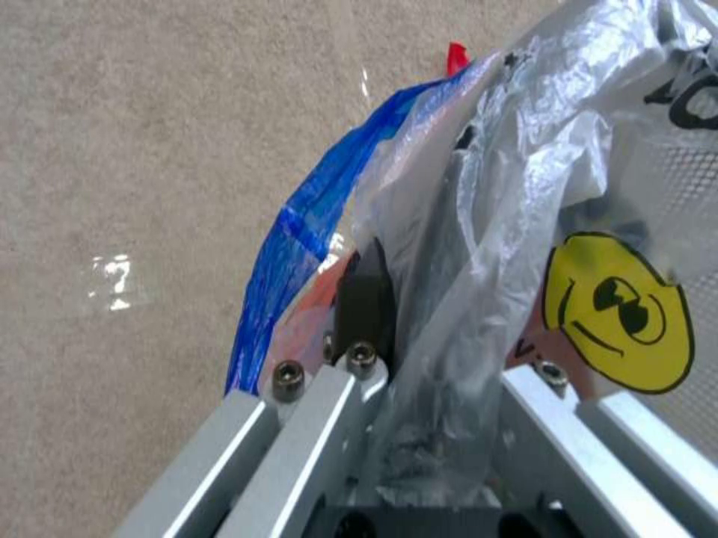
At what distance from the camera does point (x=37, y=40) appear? Around 38.0 cm.
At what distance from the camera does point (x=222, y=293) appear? Around 38.9 cm.
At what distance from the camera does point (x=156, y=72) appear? Around 41.8 cm.
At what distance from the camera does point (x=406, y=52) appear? Around 57.1 cm.
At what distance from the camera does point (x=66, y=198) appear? Around 35.7 cm.
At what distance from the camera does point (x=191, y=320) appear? Around 37.2 cm.
